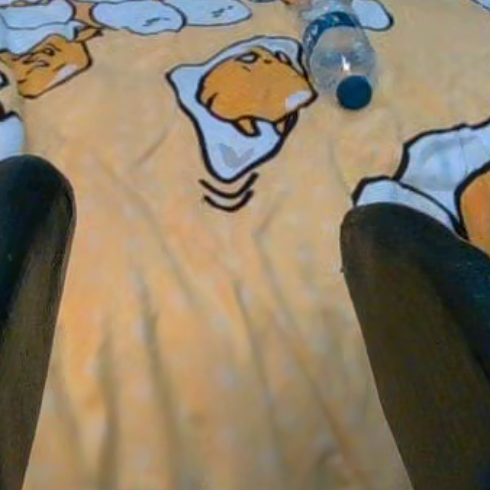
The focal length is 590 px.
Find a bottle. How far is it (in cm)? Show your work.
Position in the image: (337, 58)
Edges: (302, 60), (363, 31)
Size in pixels = sqrt((363 - 302)**2 + (60 - 31)**2) = 68 px
Actual size ~ 6.4 cm
Depth = focal length * actual size / size in pixels = 590 * 6.4 / 68 = 55.5 cm
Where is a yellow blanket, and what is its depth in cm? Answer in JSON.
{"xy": [123, 52], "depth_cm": 63.3}
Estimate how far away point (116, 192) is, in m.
0.400
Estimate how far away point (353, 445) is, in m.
0.329
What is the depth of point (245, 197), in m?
0.405
